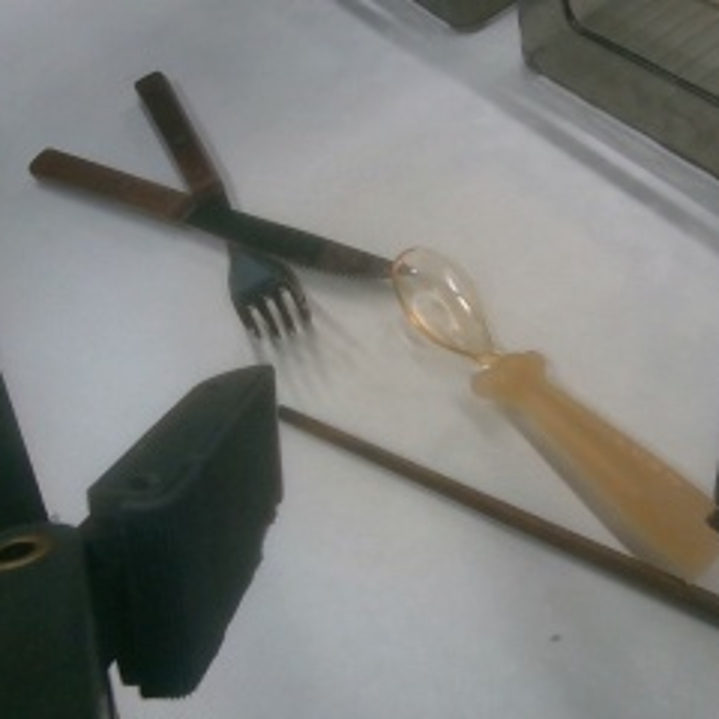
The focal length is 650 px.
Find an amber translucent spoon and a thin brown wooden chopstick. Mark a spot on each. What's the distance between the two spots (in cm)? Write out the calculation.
Amber translucent spoon: at (648, 504), depth ≈ 17.2 cm
Thin brown wooden chopstick: at (711, 606), depth ≈ 15.9 cm
Difference in the image plane ≈ 2.5 cm
Depth difference = 17.2 - 15.9 = 1.3 cm
Straight-line distance = sqrt(difference in the image plane^2 + depth difference^2) = sqrt(2.5^2 + 1.3^2) = 2.8 cm
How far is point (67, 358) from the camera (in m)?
0.242
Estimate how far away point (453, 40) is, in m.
0.301
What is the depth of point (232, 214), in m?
0.257
